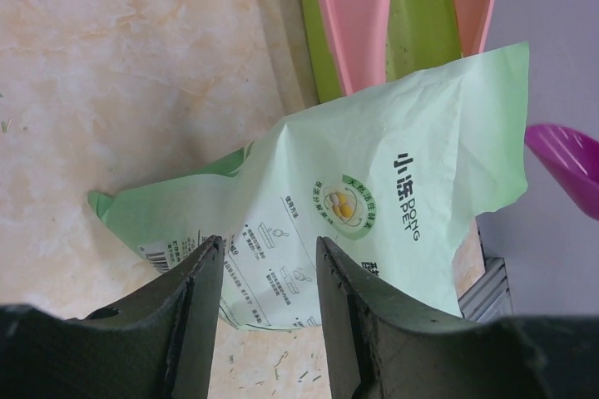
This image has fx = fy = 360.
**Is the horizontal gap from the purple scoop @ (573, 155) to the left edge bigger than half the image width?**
Yes

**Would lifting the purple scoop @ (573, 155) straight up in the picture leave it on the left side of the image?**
No

